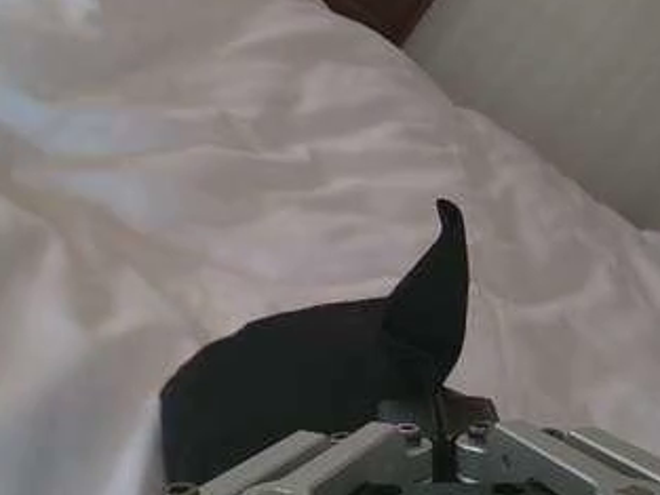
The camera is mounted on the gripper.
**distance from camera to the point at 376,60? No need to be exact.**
1260 millimetres.

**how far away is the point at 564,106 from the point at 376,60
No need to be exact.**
2479 millimetres.

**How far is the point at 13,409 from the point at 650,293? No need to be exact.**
1026 millimetres.

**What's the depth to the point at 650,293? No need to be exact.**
1165 millimetres.

